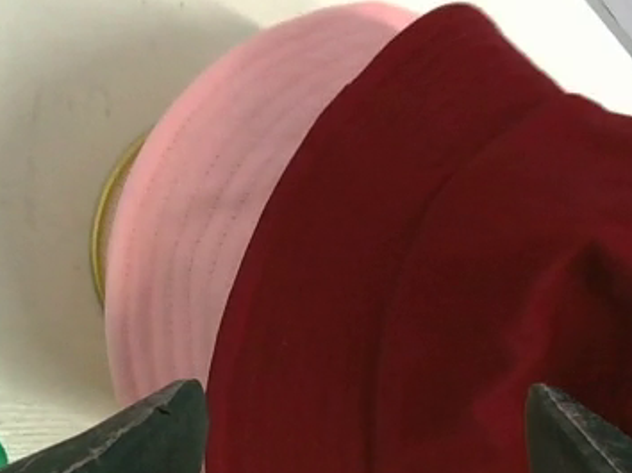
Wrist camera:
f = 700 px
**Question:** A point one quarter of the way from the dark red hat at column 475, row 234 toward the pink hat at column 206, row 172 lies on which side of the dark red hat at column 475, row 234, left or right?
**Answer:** Left

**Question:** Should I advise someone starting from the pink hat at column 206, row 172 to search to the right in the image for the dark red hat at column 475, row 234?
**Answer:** Yes

